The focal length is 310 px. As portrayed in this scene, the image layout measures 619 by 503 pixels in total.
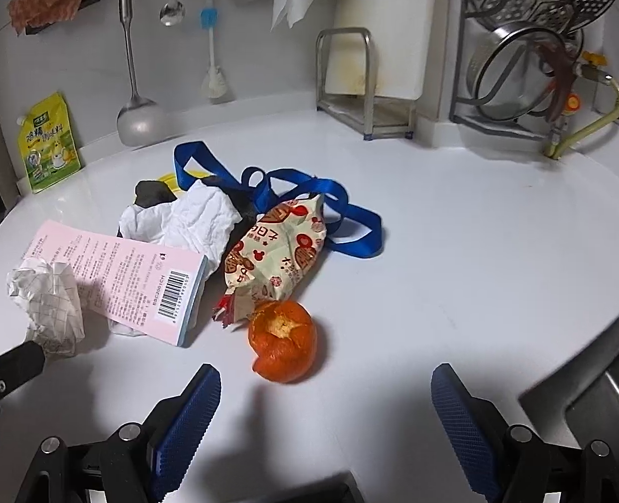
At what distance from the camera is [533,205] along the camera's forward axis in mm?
286

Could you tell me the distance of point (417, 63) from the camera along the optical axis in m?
0.291

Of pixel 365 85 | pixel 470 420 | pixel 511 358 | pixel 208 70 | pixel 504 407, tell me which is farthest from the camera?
pixel 208 70

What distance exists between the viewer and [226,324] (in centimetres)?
16.1

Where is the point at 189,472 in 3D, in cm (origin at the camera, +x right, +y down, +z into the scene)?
(-5.7, 9.6, 10.4)

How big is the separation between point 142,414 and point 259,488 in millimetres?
73

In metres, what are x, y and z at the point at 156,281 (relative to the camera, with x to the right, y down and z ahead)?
(-0.092, 0.015, 0.169)

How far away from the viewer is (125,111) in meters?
0.415

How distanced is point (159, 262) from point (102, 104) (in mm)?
498

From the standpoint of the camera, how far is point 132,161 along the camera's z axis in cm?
43.9

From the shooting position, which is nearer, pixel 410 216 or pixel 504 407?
pixel 504 407

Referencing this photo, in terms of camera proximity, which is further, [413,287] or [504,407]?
[413,287]

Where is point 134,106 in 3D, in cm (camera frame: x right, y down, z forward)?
(-29.1, -25.2, 41.5)

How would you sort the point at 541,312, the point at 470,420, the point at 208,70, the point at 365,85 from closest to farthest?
the point at 470,420 → the point at 541,312 → the point at 365,85 → the point at 208,70

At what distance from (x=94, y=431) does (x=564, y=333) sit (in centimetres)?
29.7

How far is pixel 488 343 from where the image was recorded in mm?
152

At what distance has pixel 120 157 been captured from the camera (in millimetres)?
472

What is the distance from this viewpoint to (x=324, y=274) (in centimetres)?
20.3

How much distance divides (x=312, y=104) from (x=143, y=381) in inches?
22.87

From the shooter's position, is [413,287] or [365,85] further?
[365,85]

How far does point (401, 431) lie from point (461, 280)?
11.7cm

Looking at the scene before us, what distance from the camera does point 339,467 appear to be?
4.22 inches
